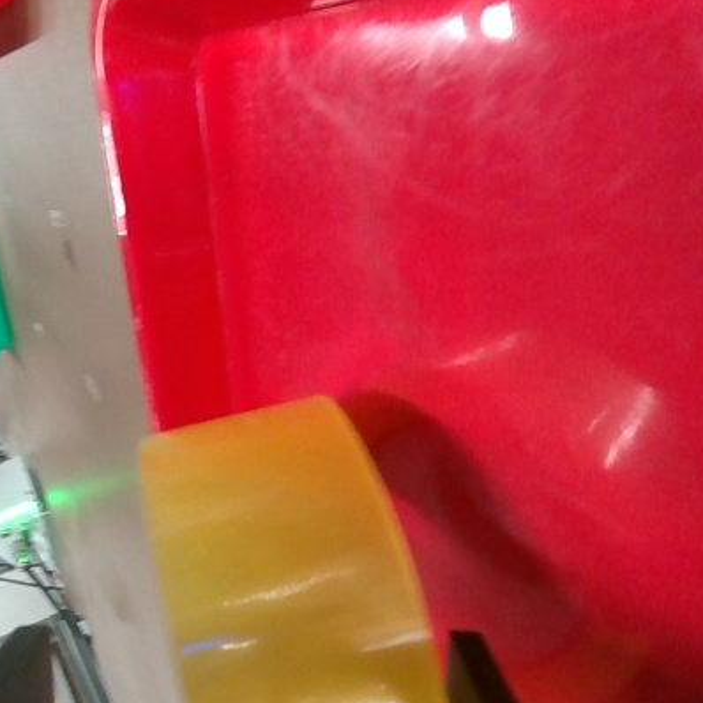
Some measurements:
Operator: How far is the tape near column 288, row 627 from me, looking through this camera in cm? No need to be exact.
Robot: ~13cm
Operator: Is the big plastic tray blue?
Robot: No, it's red.
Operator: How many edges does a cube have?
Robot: 12 edges
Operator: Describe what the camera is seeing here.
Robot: A shiny red plastic tray fills most of the view, with a yellowish roll of tape close to the camera in front of it. The tray rests on a greyish surface, and there is a blurry glowing green light with some cables off to the left.
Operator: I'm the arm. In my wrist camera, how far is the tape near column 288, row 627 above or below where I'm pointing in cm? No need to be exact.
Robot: 2cm up
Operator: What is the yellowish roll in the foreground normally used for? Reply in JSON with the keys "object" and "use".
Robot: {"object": "roll of tape", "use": "sticking things together or sealing packages"}
